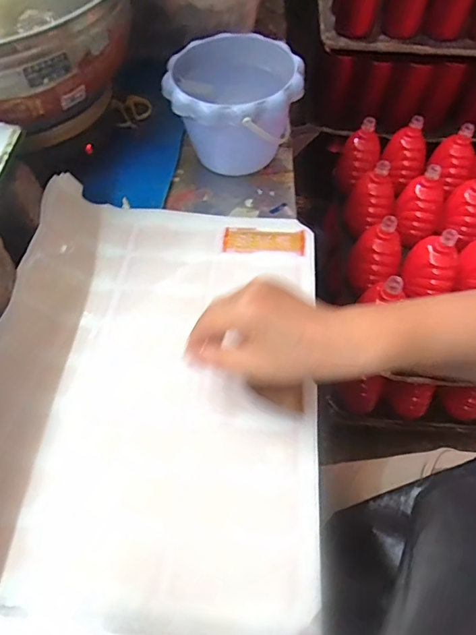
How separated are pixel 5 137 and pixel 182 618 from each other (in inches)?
16.98

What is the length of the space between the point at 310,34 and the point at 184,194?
65.6 cm

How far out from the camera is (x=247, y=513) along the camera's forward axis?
36.2cm

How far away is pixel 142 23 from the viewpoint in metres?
0.629

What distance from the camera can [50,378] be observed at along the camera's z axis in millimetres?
419

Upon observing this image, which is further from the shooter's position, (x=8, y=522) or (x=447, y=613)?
(x=8, y=522)

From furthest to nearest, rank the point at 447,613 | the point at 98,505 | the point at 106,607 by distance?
1. the point at 98,505
2. the point at 106,607
3. the point at 447,613

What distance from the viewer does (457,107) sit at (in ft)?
3.920

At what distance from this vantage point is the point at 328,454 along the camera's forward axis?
99.8 cm

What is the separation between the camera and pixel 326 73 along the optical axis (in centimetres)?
109.0

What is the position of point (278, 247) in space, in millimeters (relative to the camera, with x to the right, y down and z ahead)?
(45, -79, 506)

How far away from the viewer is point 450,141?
0.983 metres

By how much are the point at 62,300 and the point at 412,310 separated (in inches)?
13.11

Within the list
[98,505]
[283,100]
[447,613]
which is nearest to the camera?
[447,613]

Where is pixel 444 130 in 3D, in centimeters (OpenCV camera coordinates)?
(59.9, -54.3, 129.9)

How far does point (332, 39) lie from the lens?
0.952 m

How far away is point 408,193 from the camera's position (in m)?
0.930

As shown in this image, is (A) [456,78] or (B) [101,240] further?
(A) [456,78]

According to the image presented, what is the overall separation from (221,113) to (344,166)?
624mm

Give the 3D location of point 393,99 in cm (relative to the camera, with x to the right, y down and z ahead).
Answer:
(40.9, -57.3, 117.7)

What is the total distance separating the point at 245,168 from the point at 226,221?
0.271 ft

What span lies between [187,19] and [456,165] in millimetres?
659

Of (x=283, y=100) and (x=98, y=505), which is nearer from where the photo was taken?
(x=98, y=505)
